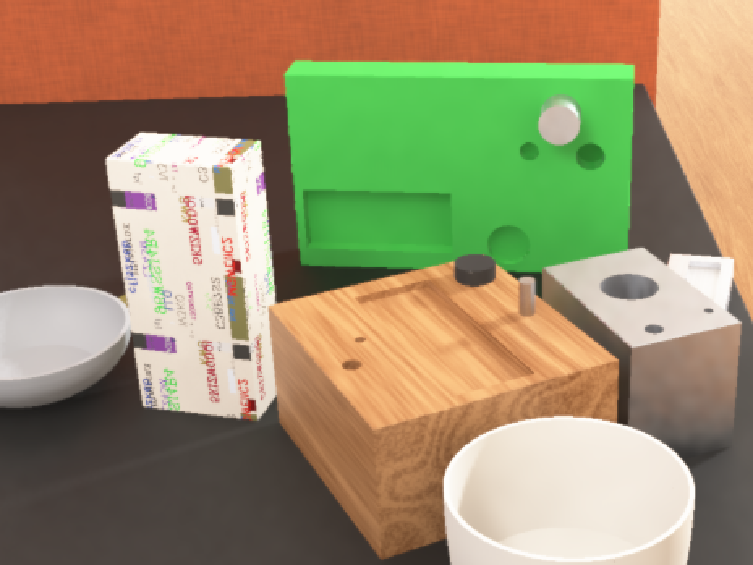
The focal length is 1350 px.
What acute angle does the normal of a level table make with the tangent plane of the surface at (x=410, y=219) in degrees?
0

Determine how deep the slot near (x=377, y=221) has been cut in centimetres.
1

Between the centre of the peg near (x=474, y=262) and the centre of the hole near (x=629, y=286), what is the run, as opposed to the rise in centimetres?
7

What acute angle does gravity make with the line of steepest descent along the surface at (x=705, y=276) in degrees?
89

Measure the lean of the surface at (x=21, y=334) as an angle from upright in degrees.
51

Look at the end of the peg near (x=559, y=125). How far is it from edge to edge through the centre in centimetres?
2

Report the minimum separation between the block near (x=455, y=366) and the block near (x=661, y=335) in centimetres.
1

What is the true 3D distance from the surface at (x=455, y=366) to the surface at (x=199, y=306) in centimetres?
14

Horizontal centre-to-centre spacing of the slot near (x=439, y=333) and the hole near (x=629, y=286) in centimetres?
10

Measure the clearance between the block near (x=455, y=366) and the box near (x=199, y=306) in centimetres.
1

